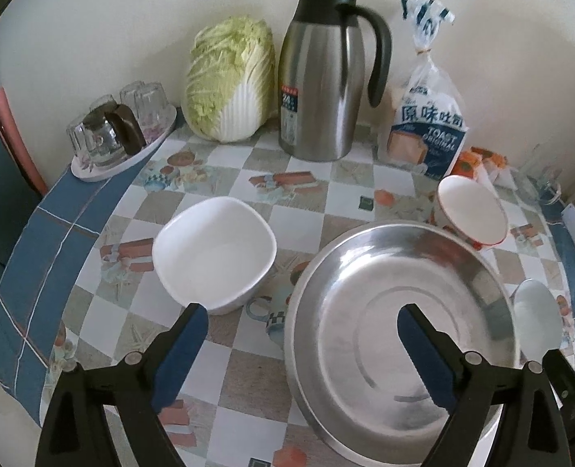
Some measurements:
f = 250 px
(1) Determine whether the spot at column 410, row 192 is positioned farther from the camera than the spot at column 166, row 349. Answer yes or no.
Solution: Yes.
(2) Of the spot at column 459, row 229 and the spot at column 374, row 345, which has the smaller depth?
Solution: spot at column 374, row 345
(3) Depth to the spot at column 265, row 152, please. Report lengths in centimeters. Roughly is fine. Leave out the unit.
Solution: 39
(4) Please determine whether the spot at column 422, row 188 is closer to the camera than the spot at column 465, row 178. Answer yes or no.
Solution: No.
